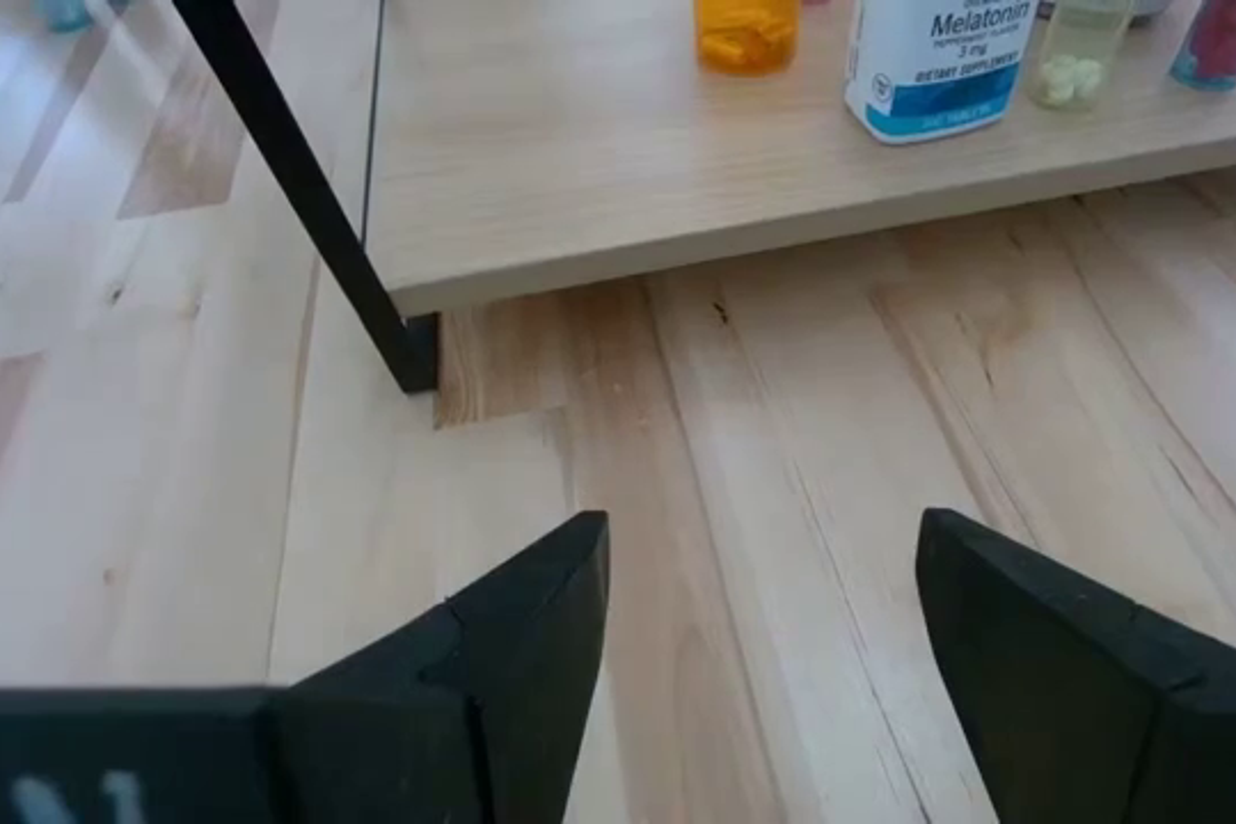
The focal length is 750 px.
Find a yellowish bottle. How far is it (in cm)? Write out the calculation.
Location: (763, 56)
Opposite edges: (696, 37), (795, 37)
Size in the image = 795 - 696 = 99 px
Actual size ≈ 3.6 cm
Distance = focal length * actual size / size in the image = 750 * 3.6 / 99 = 27.3 cm
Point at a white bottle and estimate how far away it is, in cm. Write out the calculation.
Location: (935, 53)
Opposite edges: (848, 72), (1017, 72)
Size in the image = 1017 - 848 = 169 px
Actual size ≈ 5.2 cm
Distance = focal length * actual size / size in the image = 750 * 5.2 / 169 = 23.1 cm
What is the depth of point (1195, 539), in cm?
20.9
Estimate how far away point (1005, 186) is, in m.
0.240
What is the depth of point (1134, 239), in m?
0.285
